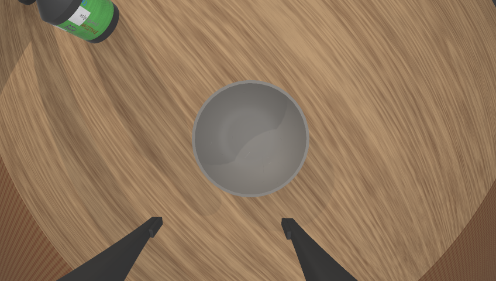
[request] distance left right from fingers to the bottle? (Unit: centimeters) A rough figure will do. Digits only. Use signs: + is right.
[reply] -15
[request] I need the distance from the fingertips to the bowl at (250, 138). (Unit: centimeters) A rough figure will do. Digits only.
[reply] 12
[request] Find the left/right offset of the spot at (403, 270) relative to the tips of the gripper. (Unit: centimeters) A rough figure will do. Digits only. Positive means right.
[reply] 29
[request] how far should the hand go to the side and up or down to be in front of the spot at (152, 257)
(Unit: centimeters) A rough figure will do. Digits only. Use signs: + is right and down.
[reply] (-11, 12)
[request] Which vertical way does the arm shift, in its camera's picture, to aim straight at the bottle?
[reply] up
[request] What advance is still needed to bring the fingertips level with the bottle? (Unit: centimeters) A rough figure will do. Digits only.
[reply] 6
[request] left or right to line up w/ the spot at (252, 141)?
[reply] right
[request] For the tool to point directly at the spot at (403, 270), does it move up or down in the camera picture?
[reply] down
